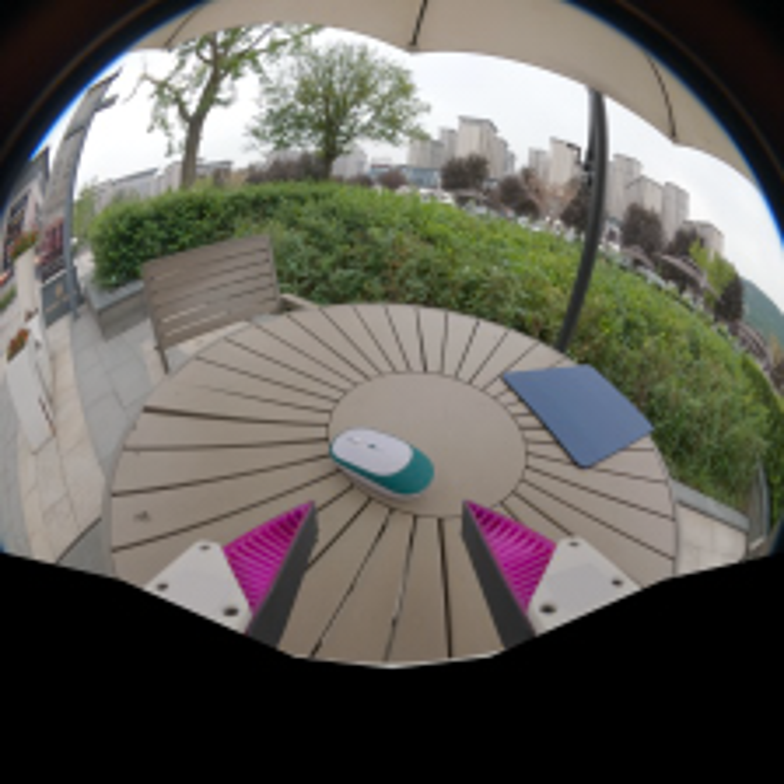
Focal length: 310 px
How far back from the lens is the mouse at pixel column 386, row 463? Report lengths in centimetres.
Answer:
27.5 cm.
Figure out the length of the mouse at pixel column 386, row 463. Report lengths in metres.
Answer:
0.098 m.
